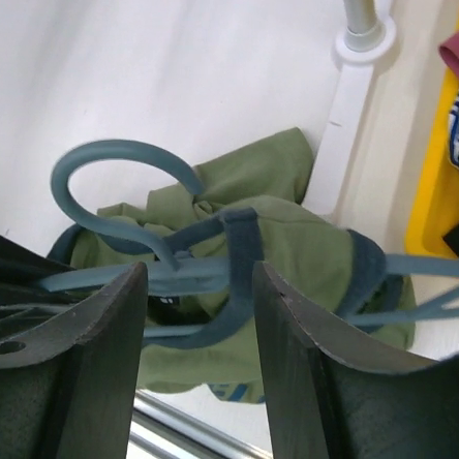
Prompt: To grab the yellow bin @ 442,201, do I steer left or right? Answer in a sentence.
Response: The side of the gripper that the yellow bin @ 442,201 is on is the right.

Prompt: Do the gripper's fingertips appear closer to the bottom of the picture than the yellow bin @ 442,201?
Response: Yes.

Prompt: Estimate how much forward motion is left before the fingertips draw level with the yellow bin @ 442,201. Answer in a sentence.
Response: Along the tool axis, the yellow bin @ 442,201 sits beyond the tool tip by 5.3 in.

